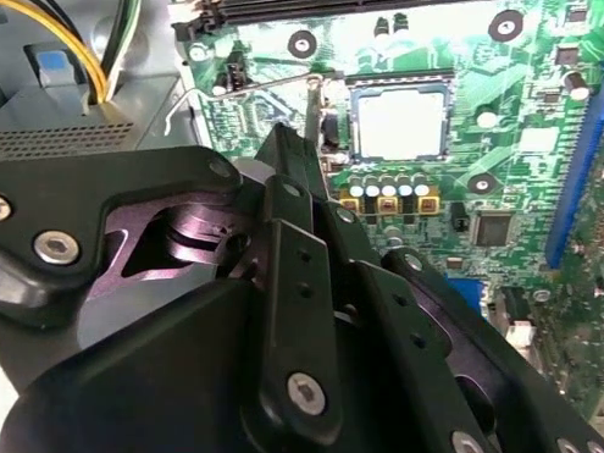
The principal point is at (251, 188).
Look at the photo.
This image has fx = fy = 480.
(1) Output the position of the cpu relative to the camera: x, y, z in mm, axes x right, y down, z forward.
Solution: [62, -28, 202]
